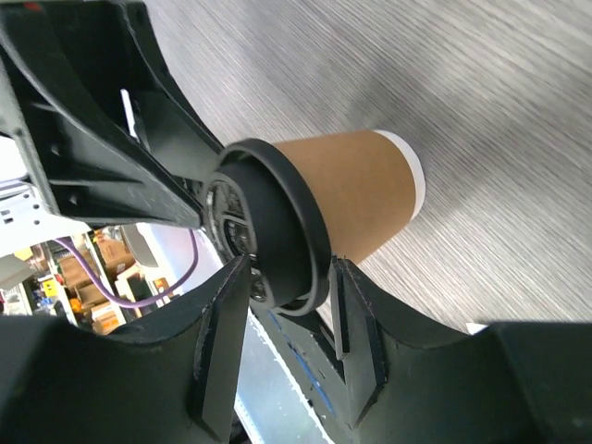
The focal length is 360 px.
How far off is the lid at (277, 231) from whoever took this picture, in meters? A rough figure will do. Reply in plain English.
From the look of it, the lid at (277, 231) is 0.14 meters from the camera.
